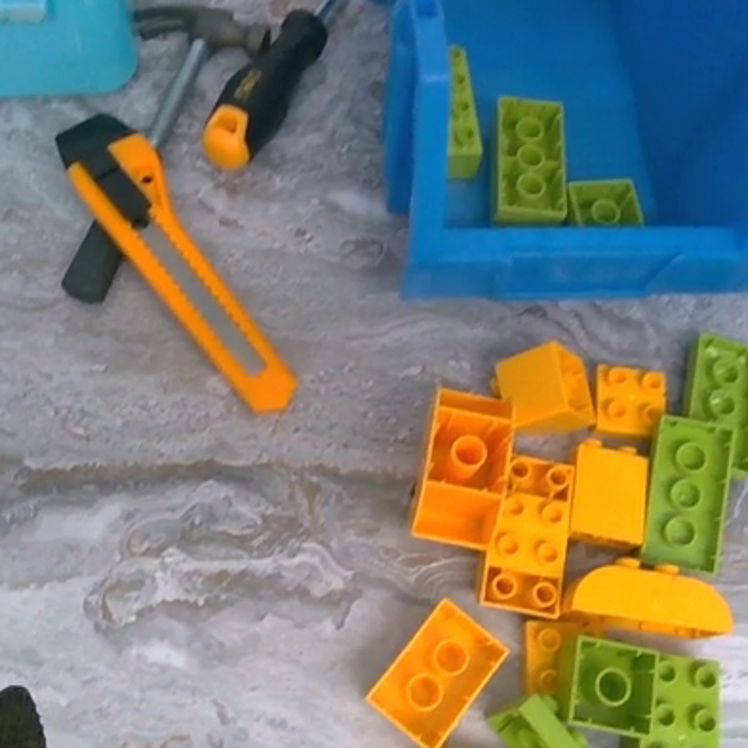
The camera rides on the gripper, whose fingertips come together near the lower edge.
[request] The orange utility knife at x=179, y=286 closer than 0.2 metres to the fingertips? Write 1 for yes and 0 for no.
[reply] 0
